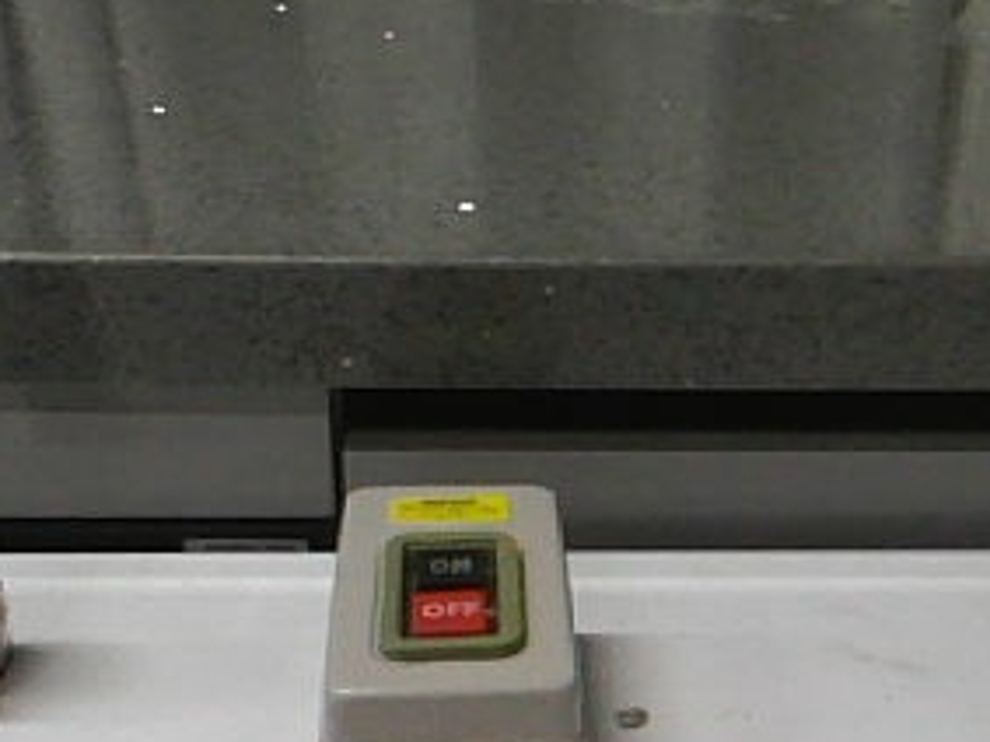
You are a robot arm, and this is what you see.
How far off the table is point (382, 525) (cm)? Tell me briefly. Its height is 5 cm.
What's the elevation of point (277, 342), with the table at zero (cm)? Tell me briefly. Its height is 7 cm.
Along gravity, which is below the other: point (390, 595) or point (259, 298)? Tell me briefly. Point (390, 595) is lower.
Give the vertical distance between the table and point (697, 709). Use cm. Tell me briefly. It's 0 cm up.
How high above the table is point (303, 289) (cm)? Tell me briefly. Its height is 9 cm.
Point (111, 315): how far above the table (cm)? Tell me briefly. It's 8 cm up.
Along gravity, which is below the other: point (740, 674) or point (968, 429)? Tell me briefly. It's point (740, 674).
